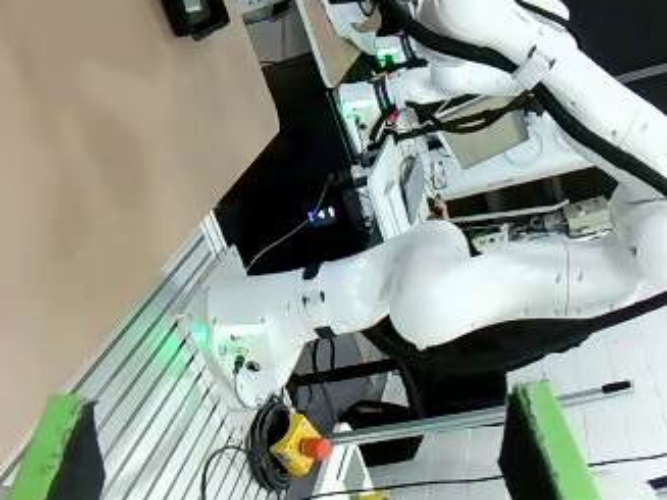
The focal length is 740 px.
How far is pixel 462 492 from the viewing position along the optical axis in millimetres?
3523

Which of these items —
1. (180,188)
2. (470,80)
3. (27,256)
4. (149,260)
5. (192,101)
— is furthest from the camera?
(470,80)

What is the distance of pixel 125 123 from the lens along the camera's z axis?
74.5cm

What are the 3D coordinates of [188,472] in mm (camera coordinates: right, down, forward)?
(-195, 305, 966)

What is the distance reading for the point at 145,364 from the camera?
935mm

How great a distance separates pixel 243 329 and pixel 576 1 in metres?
4.308

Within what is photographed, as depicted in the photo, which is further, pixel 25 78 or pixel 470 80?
pixel 470 80

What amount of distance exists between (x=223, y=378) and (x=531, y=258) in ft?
1.568

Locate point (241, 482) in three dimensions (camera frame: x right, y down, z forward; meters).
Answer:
(-0.139, 0.360, 1.098)

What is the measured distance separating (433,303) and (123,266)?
0.441 metres

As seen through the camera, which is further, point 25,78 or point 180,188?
point 180,188

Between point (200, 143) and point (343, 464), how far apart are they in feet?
2.433

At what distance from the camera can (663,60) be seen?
4660mm

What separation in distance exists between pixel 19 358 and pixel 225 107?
1.818 feet

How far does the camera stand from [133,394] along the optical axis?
89.3 cm

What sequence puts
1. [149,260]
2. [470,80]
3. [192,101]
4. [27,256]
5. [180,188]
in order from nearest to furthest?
[27,256]
[149,260]
[180,188]
[192,101]
[470,80]

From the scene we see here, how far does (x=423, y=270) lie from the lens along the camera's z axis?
0.995 meters

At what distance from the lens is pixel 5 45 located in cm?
57.6

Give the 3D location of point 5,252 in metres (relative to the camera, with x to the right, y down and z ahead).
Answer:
(-0.255, 0.004, 0.536)

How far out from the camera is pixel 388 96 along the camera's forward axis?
210.6cm

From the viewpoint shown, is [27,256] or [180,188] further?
[180,188]

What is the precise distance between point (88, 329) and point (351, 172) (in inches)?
61.93

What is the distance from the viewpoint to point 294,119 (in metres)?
2.114
